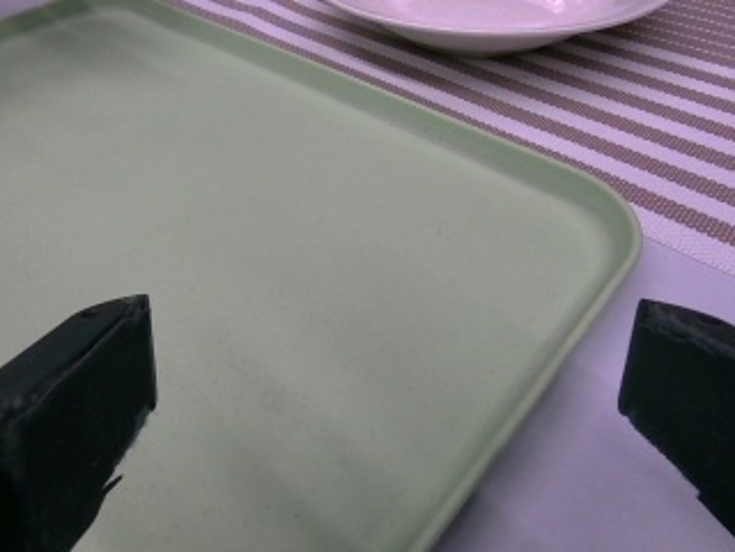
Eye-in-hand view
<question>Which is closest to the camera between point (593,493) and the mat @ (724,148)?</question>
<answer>point (593,493)</answer>
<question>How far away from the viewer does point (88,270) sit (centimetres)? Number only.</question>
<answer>17.7</answer>
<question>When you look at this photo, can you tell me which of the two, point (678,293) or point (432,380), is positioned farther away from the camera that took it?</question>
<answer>point (678,293)</answer>
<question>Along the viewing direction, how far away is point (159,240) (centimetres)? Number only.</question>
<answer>18.6</answer>
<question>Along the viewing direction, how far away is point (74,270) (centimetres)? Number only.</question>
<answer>17.7</answer>
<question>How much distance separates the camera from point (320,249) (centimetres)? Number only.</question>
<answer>18.2</answer>
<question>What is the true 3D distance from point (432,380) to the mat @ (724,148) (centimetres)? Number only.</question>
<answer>17.8</answer>
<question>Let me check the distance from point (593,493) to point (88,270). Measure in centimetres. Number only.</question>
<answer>17.6</answer>
